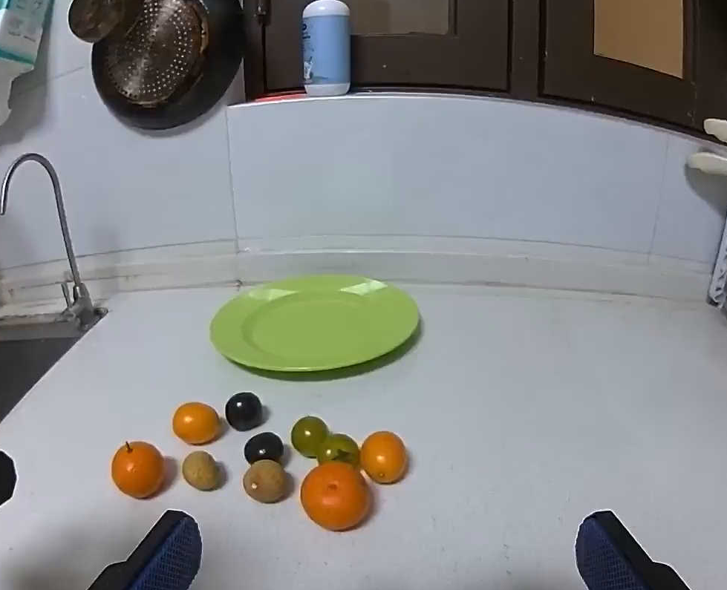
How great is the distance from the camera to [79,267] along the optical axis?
2.052 ft

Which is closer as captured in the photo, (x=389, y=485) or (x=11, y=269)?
(x=389, y=485)

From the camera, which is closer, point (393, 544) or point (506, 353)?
point (393, 544)

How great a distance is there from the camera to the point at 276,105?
0.535 meters

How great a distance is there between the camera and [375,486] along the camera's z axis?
0.278 m

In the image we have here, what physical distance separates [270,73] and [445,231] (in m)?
0.329

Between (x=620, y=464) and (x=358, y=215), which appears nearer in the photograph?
(x=620, y=464)

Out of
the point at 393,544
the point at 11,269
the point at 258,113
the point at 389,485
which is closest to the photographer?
the point at 393,544

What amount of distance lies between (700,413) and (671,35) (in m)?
0.563

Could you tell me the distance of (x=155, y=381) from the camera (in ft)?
1.321

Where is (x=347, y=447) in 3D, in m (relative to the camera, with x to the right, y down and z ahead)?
(-0.011, 0.098, 0.283)

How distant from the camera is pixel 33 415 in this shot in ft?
1.164

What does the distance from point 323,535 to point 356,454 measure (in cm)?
6.0

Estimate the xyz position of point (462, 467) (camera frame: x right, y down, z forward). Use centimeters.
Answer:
(6.8, 11.7, 29.2)

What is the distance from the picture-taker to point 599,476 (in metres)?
0.274

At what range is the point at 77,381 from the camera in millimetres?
407

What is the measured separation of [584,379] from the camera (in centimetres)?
38.8

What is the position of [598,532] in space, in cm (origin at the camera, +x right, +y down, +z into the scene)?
(5.3, 5.1, 8.2)

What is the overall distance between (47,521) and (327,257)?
0.449 m

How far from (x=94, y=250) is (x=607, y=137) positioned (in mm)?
746

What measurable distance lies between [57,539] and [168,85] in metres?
0.496

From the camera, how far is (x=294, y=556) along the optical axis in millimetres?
228

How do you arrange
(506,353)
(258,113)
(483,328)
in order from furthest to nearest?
(258,113)
(483,328)
(506,353)
